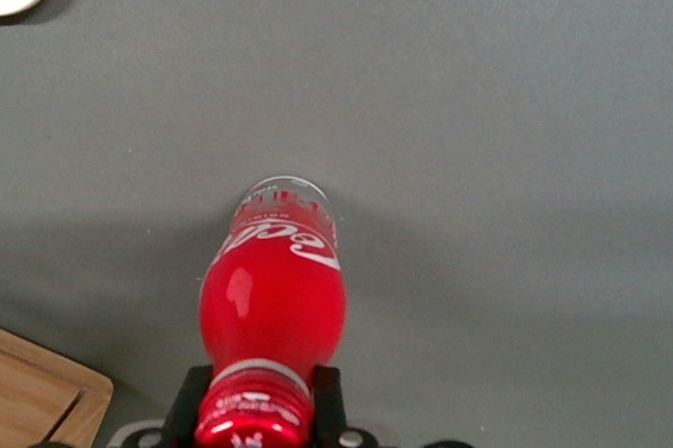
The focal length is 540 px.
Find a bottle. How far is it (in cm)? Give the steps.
Location: (273, 297)
Edges: (203, 343), (334, 348)
Apparent span = √((334 - 203)² + (348 - 343)²) = 131 px
Real span ≈ 3.9 cm
Depth = focal length × real span / apparent span = 540 × 3.9 / 131 = 16.1 cm
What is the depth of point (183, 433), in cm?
11.7
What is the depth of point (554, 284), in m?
0.296
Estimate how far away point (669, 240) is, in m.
0.288
